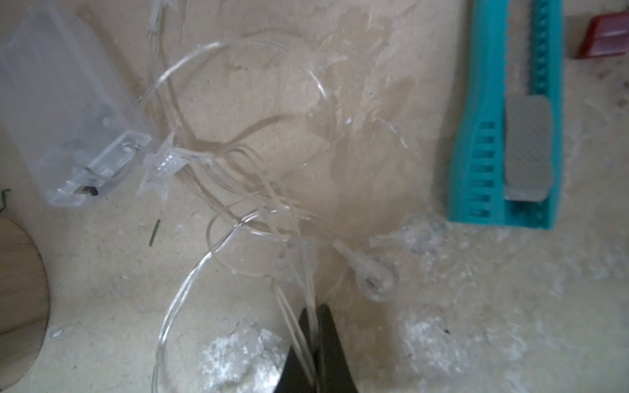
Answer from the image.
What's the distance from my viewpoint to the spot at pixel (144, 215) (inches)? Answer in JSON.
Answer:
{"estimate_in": 4.4}
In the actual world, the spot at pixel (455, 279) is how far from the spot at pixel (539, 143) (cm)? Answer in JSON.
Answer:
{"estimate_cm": 5.5}
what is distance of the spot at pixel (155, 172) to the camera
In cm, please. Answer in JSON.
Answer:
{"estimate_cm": 11.1}
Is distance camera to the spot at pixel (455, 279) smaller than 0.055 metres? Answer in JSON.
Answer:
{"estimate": false}
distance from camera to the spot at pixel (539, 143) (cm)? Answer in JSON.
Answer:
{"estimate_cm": 7.6}
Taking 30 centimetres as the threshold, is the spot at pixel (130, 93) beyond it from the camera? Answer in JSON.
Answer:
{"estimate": false}
